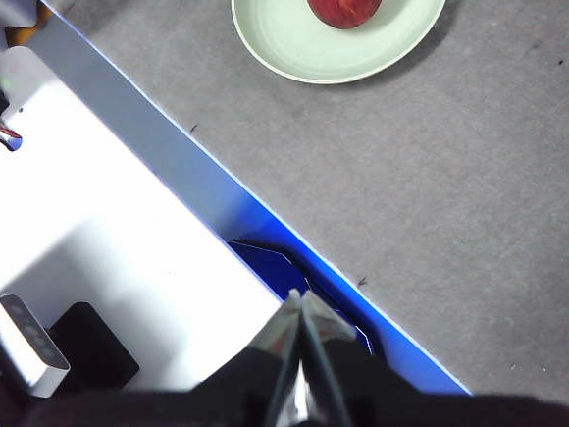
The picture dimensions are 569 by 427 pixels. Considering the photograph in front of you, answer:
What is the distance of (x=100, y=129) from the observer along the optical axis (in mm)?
464

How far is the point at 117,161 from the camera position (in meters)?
0.450

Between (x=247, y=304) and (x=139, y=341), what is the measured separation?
0.104 meters

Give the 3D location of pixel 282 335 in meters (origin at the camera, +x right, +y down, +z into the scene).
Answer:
(-0.001, 0.028, 0.102)

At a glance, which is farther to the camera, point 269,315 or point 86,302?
point 86,302

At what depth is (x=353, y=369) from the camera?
0.285 ft

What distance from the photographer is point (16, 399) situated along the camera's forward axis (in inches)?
11.36

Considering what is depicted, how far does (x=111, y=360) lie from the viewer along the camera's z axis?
0.388 metres

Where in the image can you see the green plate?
(324, 45)

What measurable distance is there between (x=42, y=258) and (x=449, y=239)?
0.381m

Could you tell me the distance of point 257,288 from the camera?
1.265 ft

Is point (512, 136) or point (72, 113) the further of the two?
point (72, 113)

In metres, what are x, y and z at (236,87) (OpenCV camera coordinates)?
(-0.046, -0.123, 0.438)

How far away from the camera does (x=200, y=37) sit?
46.0 centimetres

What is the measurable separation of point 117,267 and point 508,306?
1.117ft

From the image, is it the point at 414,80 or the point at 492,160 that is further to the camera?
the point at 414,80

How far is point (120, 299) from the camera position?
0.412 metres

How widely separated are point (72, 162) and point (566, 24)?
18.81 inches
